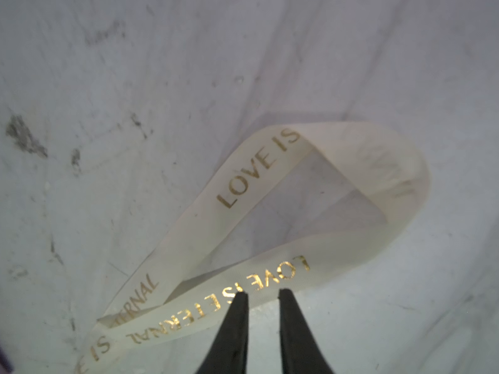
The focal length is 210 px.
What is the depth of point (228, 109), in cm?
10.0
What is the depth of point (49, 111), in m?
0.112
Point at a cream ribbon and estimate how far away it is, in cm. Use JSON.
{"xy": [133, 329], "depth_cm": 13.0}
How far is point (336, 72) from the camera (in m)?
0.091
